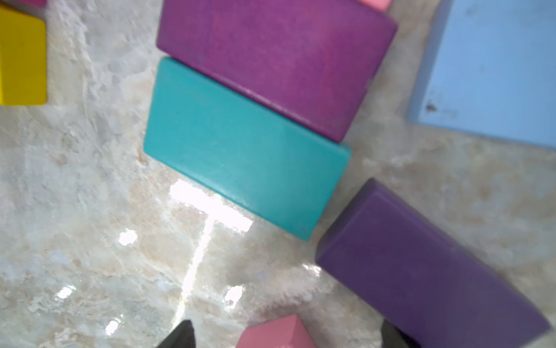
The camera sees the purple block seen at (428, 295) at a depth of 69 mm.
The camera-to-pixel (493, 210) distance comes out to 72 mm.
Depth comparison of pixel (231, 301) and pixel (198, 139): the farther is pixel (231, 301).
